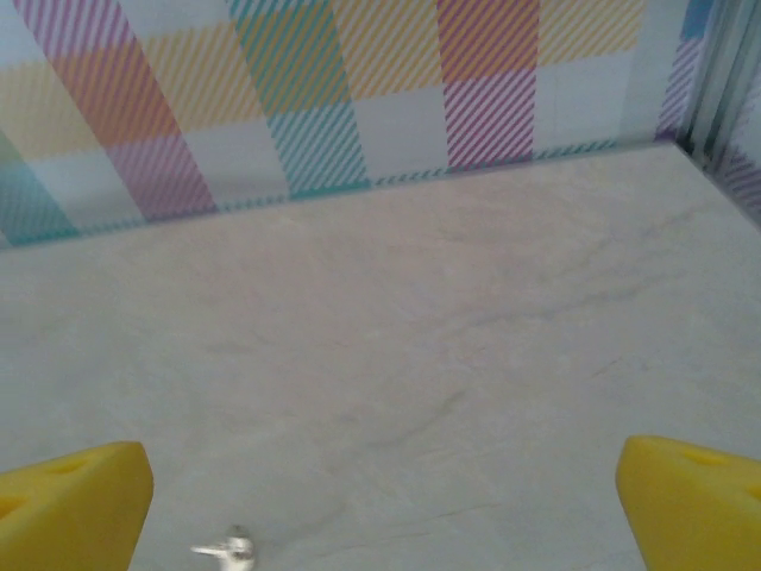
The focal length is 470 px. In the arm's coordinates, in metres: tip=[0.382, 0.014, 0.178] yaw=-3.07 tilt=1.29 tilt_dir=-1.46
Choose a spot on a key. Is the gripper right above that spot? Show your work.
Key: pixel (230, 548)
Spot straight below the gripper: below the image
Offset right in the image ≈ -0.109 m
Offset up in the image ≈ 0.044 m
Image right, in the arm's axes = (cos(yaw), sin(yaw)) = (cos(-3.07), sin(-3.07)) = (-0.997, -0.072)
Image up, in the arm's axes = (-sin(yaw), cos(yaw)) = (0.072, -0.997)
Move = offset right × image right + offset up × image up = -0.109 × (-0.997, -0.072) + 0.044 × (0.072, -0.997) = (0.112, -0.036) m
Target = tip + move = (0.382, 0.014) + (0.112, -0.036) = (0.494, -0.022) m
Length of the move = √(0.112² + (-0.036)²) = 0.118 m
Lined up (within 0.02 m)? 0.118 ≥ 0.02, so no
